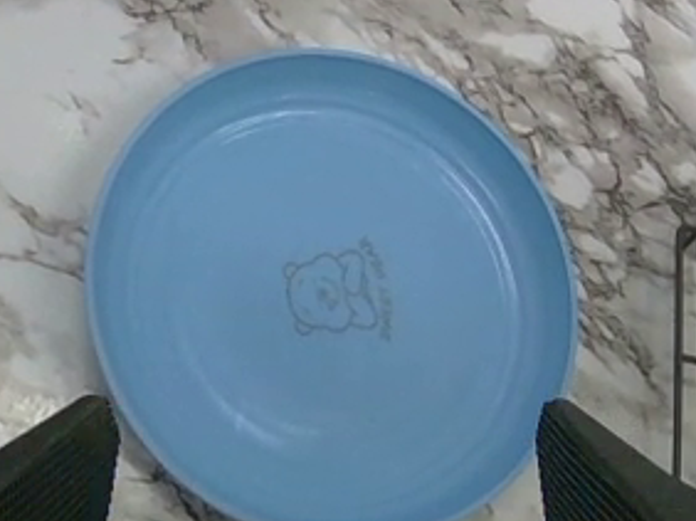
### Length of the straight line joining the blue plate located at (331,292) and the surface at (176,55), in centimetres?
12.0

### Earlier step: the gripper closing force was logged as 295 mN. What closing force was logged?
295 mN

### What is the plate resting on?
A marble-patterned surface

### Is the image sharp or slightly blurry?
Slightly blurry

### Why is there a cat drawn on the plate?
The drawing on the plate looks like a bear, not a cat.

